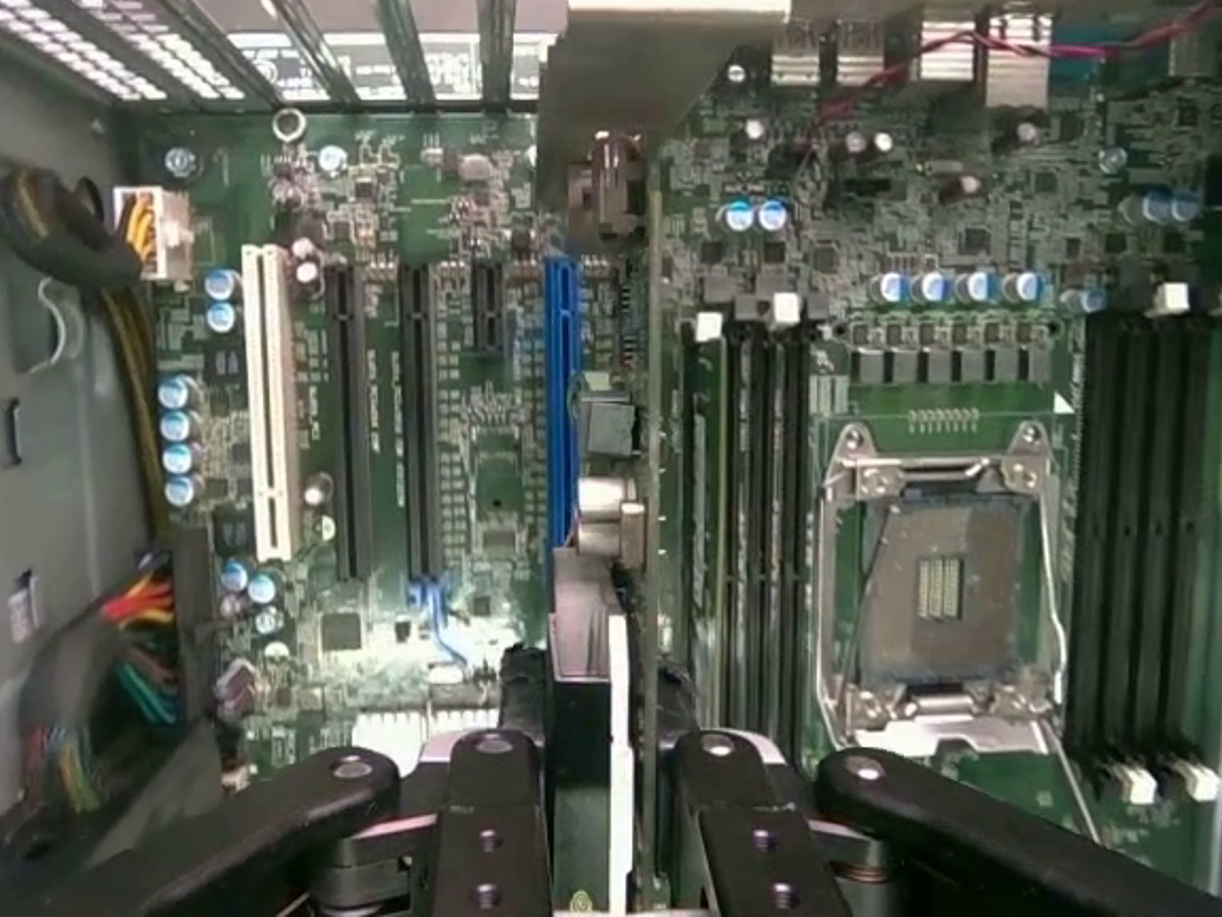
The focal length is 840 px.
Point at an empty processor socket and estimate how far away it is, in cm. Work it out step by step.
Location: (943, 589)
Opposite edges: (937, 742), (941, 455)
Apparent size = sqrt((941 - 937)^2 + (742 - 455)^2) = 287 px
Physical size ≈ 8.7 cm
Depth = focal length * physical size / apparent size = 840 * 8.7 / 287 = 25.5 cm
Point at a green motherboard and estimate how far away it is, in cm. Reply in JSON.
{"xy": [465, 472], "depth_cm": 24.3}
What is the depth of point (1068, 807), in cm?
26.6
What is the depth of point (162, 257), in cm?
21.1
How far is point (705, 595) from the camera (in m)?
0.249
